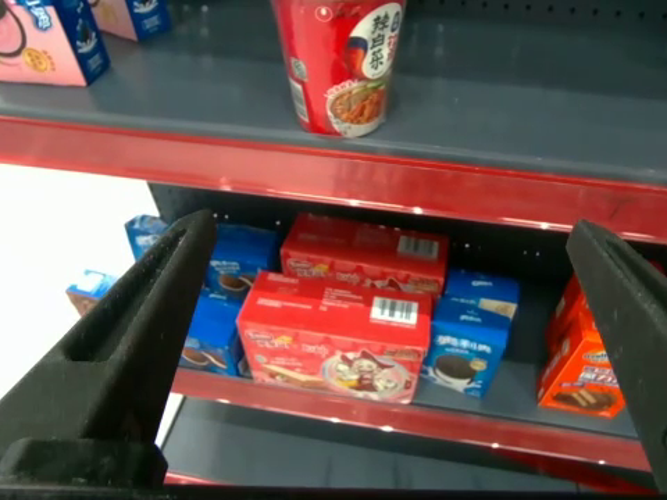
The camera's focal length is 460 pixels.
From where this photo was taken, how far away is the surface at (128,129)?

374 millimeters from the camera.

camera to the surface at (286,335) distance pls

That's 575 millimeters.

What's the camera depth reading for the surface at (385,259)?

The surface at (385,259) sits about 623 millimeters away.

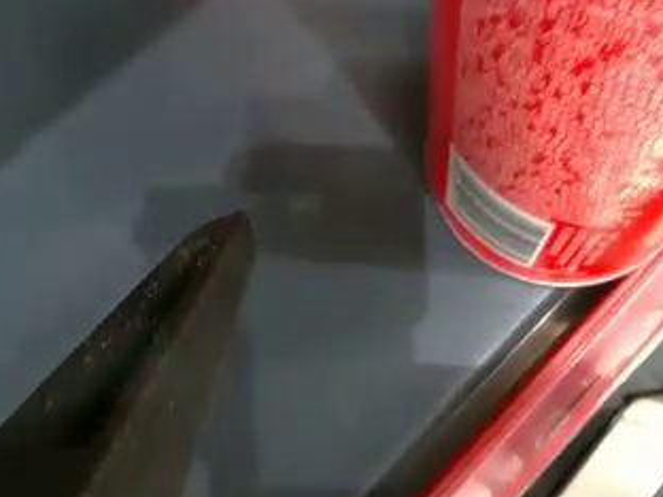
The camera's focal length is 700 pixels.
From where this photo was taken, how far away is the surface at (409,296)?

166 millimeters from the camera.

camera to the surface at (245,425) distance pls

That's 163 millimeters.

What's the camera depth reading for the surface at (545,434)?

The surface at (545,434) sits about 171 millimeters away.

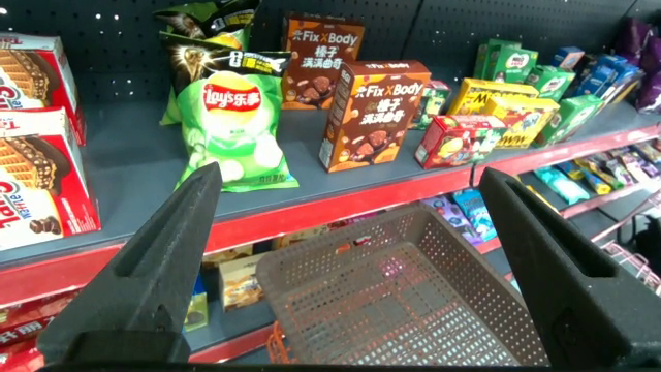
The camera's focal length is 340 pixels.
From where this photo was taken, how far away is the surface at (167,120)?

552 millimeters from the camera.

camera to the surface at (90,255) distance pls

That's 375 millimeters.

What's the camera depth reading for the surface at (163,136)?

The surface at (163,136) sits about 534 millimeters away.

